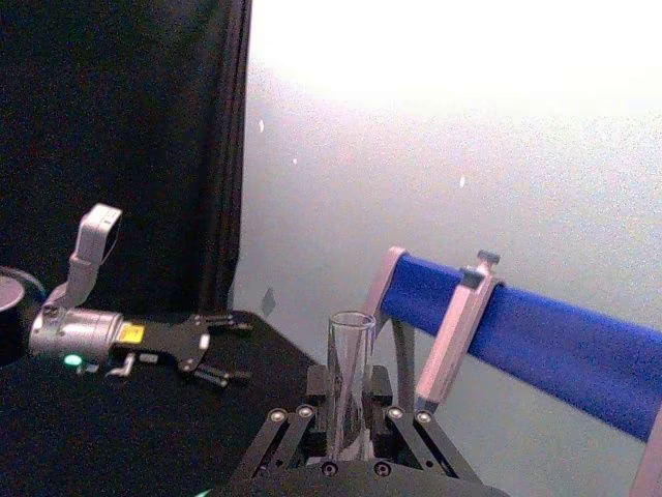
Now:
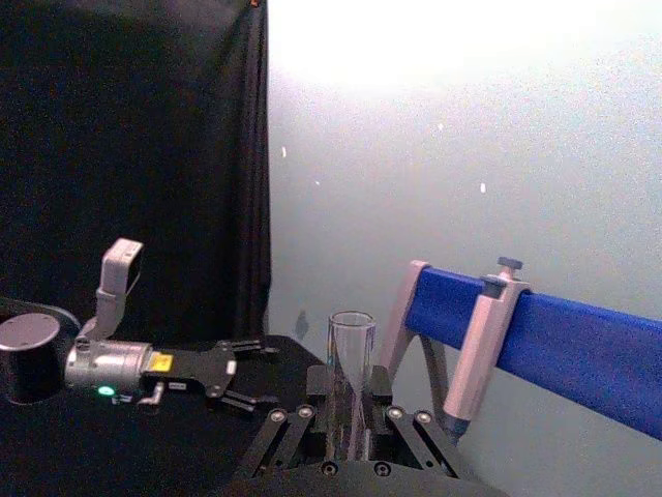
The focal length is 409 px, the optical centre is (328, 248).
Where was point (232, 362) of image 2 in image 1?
[205, 337]
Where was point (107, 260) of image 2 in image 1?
[83, 226]
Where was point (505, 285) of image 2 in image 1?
[483, 277]
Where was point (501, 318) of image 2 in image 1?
[476, 308]
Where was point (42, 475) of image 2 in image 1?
[1, 446]
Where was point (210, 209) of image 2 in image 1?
[180, 180]
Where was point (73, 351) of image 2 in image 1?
[39, 318]
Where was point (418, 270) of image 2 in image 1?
[396, 257]
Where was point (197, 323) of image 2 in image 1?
[160, 295]
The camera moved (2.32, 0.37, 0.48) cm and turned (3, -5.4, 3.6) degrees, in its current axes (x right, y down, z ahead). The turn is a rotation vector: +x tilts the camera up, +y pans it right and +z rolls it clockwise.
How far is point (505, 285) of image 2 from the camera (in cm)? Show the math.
In image 1: (483, 277)
Lens distortion: small
Corrected for the turn = (483, 277) rotated by (-3, 5.4, -3.6) degrees = (532, 289)
Parallax in x = 532 − 505 = 27 px
Pixels from centre = 532 − 328 = 204 px
Depth = (focal length × move right − pixels from centre × move ahead) ÷ parallax = (409 × 2.32 − 204 × 0.48) ÷ 27 = (948.88 − 97.92) ÷ 27 = 850.96 ÷ 27 = 31.5 cm
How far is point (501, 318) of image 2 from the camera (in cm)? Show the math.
In image 1: (476, 308)
Lens distortion: small
Corrected for the turn = (476, 308) rotated by (-3, 5.4, -3.6) degrees = (527, 322)
Parallax in x = 527 − 501 = 26 px
Pixels from centre = 527 − 328 = 199 px
Depth = (focal length × move right − pixels from centre × move ahead) ÷ parallax = (409 × 2.32 − 199 × 0.48) ÷ 26 = (948.88 − 95.52) ÷ 26 = 853.36 ÷ 26 = 32.8 cm
